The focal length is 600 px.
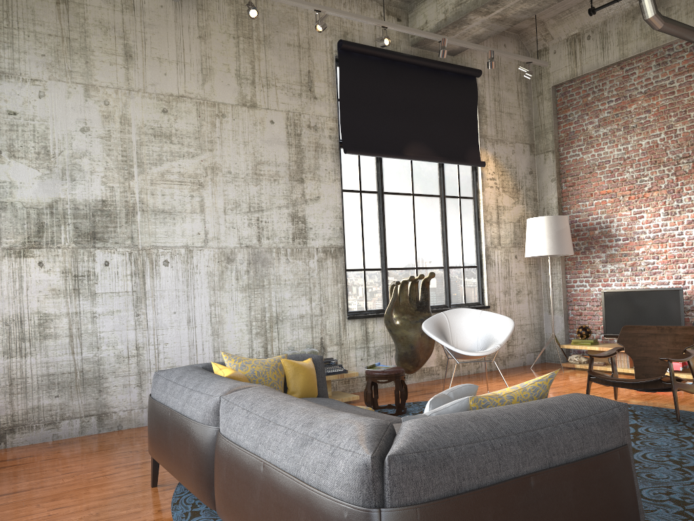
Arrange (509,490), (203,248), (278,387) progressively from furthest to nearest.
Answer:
(203,248)
(278,387)
(509,490)

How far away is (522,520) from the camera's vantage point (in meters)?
2.00

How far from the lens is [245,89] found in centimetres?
701

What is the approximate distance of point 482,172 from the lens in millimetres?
9062

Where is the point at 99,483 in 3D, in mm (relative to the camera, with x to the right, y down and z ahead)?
(-1793, 1476, 4361)

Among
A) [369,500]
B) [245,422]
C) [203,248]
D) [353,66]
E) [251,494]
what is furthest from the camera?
[353,66]

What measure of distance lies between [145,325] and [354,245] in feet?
9.44

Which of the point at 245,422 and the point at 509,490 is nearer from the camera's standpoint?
the point at 509,490

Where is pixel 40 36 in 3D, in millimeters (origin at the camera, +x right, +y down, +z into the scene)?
(-2991, -2367, 5860)

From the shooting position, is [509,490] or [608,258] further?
[608,258]

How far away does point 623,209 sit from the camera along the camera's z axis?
8.59 meters

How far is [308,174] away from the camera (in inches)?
292

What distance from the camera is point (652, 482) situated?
381 centimetres

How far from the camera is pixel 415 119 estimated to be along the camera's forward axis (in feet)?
27.4

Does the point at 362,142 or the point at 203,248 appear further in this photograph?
the point at 362,142

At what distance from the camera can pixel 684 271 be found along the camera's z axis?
787cm

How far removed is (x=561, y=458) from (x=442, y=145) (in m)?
6.96

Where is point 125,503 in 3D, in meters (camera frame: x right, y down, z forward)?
(-1.44, 1.45, 3.91)

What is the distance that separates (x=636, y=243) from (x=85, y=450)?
291 inches

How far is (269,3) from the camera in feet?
23.7

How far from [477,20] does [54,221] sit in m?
5.57

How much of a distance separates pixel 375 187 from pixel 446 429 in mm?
6316

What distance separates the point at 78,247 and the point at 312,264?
8.71 ft
